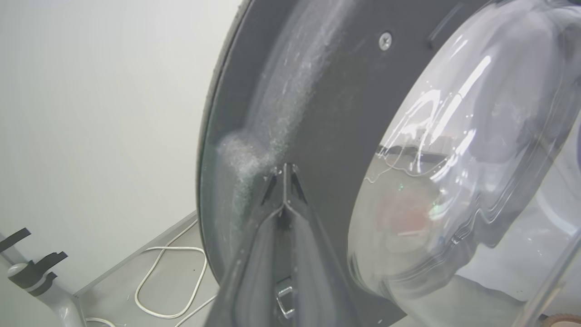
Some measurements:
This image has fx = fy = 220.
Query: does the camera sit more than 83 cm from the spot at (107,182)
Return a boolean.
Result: False
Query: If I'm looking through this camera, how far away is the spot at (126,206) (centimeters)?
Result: 64.2
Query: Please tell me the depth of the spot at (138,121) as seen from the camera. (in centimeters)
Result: 57.7
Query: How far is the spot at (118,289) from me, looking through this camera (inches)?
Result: 27.8
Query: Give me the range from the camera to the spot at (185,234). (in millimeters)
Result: 879
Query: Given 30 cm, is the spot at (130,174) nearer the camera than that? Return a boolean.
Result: False
